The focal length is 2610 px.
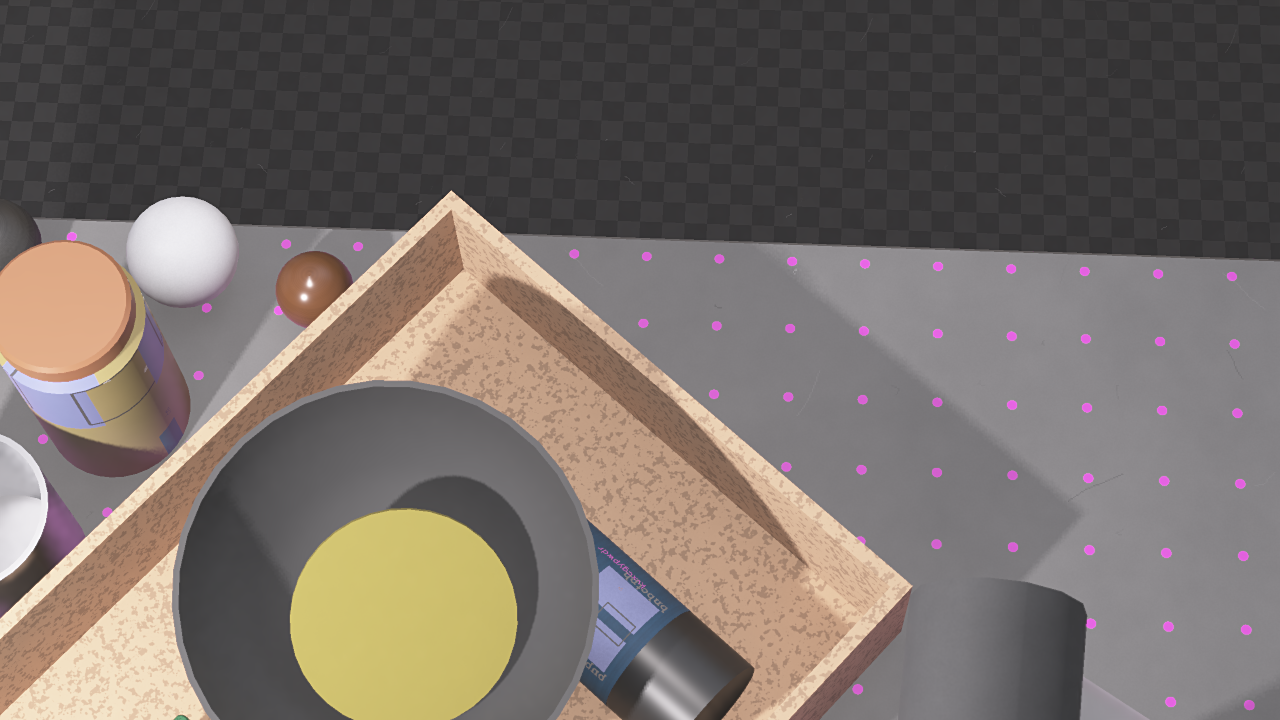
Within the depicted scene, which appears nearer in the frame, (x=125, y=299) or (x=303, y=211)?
(x=125, y=299)

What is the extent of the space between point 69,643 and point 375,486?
17.7 cm

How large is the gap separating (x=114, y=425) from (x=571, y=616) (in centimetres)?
24.2

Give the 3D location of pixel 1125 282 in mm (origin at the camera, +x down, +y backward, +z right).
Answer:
(-40, -1341, 250)

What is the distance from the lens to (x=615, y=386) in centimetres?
130.0

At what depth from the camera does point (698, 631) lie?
1.221 metres

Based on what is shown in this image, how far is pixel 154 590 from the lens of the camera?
50.70 inches

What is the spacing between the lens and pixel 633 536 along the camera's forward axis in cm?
129.3

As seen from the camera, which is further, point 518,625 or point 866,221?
point 866,221

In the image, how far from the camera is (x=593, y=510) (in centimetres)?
129.8

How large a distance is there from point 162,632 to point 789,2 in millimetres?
1203

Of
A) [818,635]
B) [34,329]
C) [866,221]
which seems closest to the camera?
[34,329]

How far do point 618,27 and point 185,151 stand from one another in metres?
0.398

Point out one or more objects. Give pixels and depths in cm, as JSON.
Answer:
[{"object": "bowl", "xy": [347, 480], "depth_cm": 123.0}, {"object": "ball", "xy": [310, 285], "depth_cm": 130.8}]

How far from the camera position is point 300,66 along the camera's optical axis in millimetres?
2319

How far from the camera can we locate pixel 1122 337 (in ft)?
4.363

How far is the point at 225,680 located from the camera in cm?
118.5

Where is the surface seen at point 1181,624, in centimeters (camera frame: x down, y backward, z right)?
(12.9, -127.2, 26.4)
